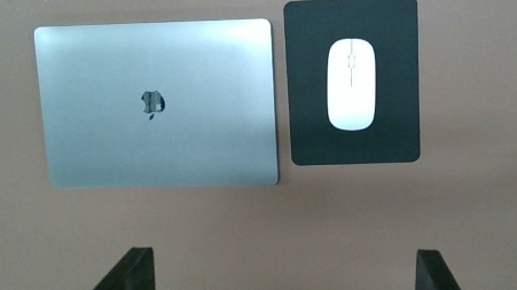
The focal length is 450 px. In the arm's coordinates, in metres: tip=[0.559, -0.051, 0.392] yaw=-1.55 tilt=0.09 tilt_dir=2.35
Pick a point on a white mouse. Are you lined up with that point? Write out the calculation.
White mouse: at (350, 84)
Going straight down, the gripper lands at: (327, 93)
Error right in the picture ~ 0.028 m
Error up in the picture ~ 0.011 m
Picture right, in the arm's axes = (cos(yaw), sin(yaw)) = (cos(-1.55), sin(-1.55)) = (0.021, -1.000)
Picture up, in the arm's axes = (-sin(yaw), cos(yaw)) = (1.000, 0.021)
Move = error right * picture right + error up * picture up = 0.028 * (0.021, -1.000) + 0.011 * (1.000, 0.021) = (0.012, -0.028) m
New position = tip + move = (0.559, -0.051) + (0.012, -0.028) = (0.571, -0.079) m
Distance to move = sqrt(0.012**2 + (-0.028)**2) = 0.030 m
Lined up (within 0.02 m)? 0.030 >= 0.02, so no
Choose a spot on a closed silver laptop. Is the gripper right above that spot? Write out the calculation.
Closed silver laptop: at (156, 103)
Going straight down, the gripper lands at: (327, 93)
Error right in the picture ~ -0.216 m
Error up in the picture ~ -0.009 m
Picture right, in the arm's axes = (cos(yaw), sin(yaw)) = (cos(-1.55), sin(-1.55)) = (0.021, -1.000)
Picture up, in the arm's axes = (-sin(yaw), cos(yaw)) = (1.000, 0.021)
Move = error right * picture right + error up * picture up = -0.216 * (0.021, -1.000) + (-0.009) * (1.000, 0.021) = (-0.014, 0.216) m
New position = tip + move = (0.559, -0.051) + (-0.014, 0.216) = (0.545, 0.165) m
Distance to move = sqrt((-0.014)**2 + 0.216**2) = 0.216 m
Lined up (within 0.02 m)? 0.216 >= 0.02, so no
